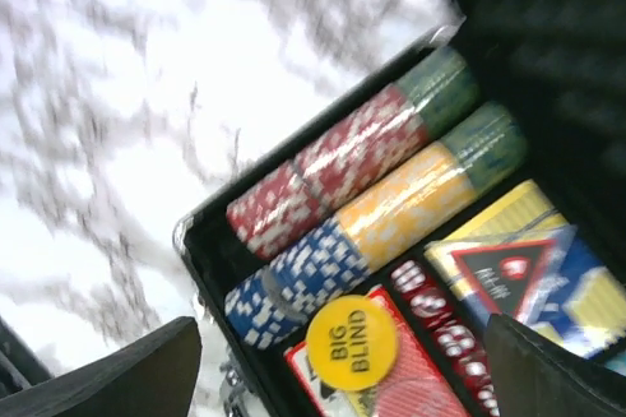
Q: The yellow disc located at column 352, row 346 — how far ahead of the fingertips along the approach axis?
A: That'd be 2.1 in.
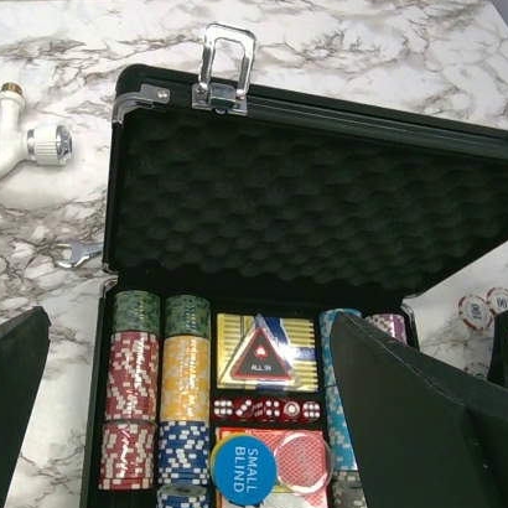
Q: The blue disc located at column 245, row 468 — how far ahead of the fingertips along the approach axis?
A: That'd be 1.4 in.
